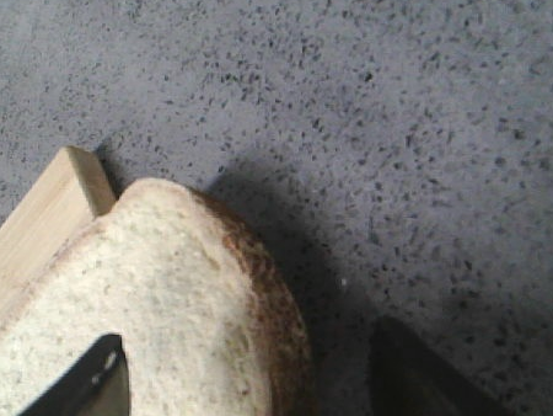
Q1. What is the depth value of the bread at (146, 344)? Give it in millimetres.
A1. Depth: 160 millimetres.

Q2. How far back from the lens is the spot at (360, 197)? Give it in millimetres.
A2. I'd say 171 millimetres.

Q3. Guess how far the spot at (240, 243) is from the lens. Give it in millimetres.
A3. I'd say 154 millimetres.

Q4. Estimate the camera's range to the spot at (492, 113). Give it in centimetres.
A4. 15.5 centimetres.

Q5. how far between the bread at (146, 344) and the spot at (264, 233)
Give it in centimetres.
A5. My estimate is 5.1 centimetres.

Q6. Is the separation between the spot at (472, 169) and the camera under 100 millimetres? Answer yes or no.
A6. no

